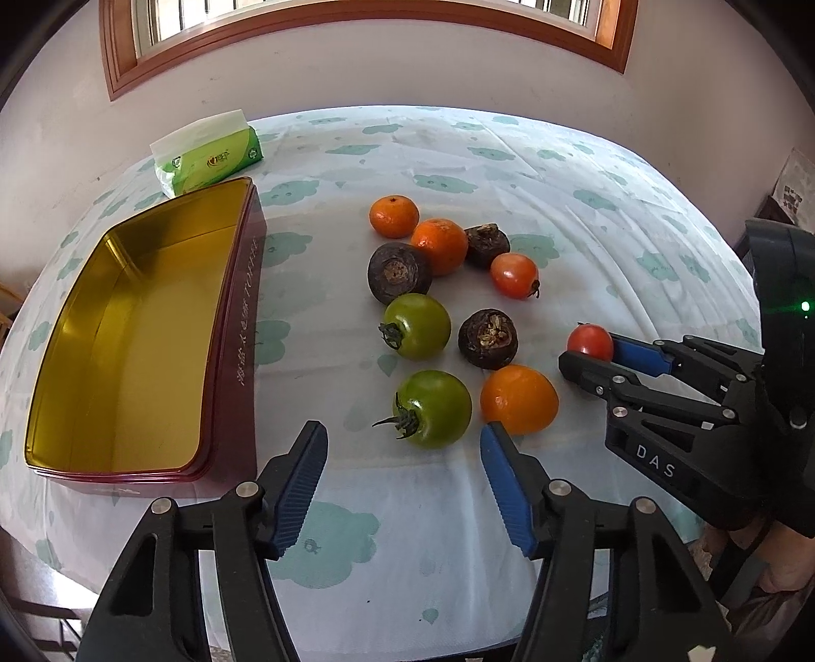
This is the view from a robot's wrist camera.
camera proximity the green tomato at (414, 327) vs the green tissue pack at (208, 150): The green tomato
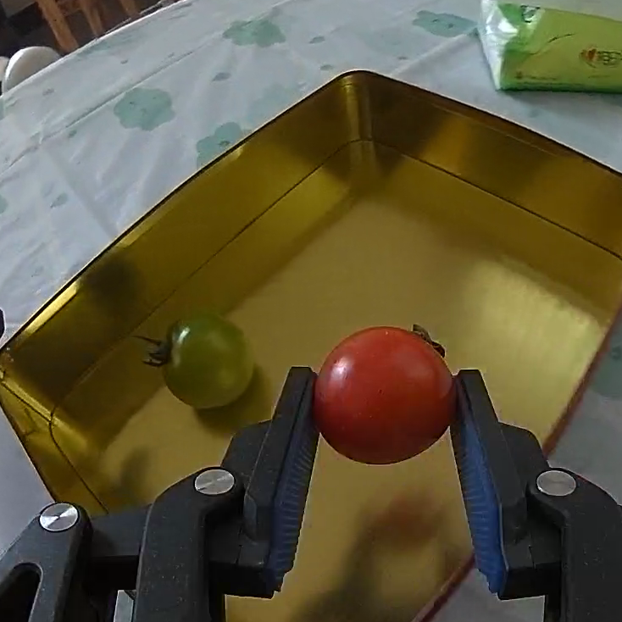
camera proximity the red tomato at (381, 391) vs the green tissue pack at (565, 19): The red tomato
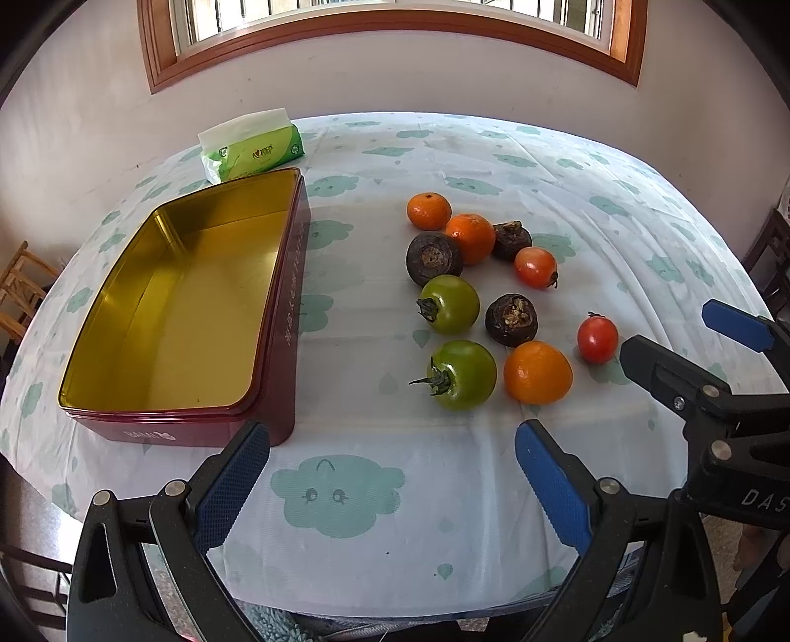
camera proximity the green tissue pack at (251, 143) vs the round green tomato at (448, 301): The round green tomato
